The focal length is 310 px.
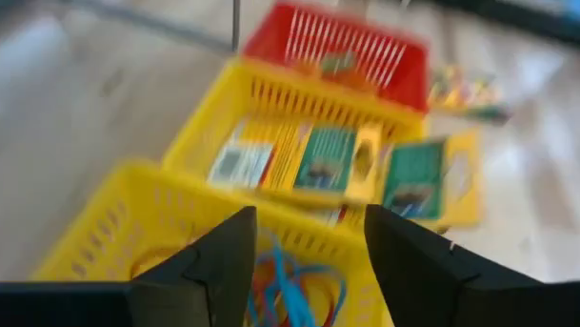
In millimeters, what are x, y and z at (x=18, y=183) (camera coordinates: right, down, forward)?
(-187, 14, 208)

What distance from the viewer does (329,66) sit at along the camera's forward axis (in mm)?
291

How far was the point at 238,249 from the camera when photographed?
0.253 feet

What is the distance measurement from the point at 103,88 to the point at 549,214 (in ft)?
1.350

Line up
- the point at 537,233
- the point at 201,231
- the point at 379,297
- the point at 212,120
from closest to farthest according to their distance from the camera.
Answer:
the point at 379,297
the point at 201,231
the point at 212,120
the point at 537,233

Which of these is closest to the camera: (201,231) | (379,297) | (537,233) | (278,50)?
(379,297)

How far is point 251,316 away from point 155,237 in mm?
82

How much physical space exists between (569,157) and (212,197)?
1.213 ft

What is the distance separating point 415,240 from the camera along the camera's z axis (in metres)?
0.077

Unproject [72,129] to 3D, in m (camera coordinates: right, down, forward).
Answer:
(-0.173, -0.027, 0.242)

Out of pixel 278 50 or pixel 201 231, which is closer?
pixel 201 231

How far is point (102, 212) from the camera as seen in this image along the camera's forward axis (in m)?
0.155

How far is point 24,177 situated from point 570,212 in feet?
1.455

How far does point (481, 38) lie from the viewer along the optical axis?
0.455m

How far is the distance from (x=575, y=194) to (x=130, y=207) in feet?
1.250

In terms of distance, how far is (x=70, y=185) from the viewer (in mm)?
214

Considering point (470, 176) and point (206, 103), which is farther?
point (206, 103)

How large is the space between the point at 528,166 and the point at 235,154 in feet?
0.936

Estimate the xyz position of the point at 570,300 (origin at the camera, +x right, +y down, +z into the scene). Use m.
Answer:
(0.035, 0.017, 0.039)

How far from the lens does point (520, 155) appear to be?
1.023 feet

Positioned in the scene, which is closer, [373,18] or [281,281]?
[281,281]

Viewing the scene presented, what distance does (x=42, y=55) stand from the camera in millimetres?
284

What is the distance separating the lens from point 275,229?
0.171 meters
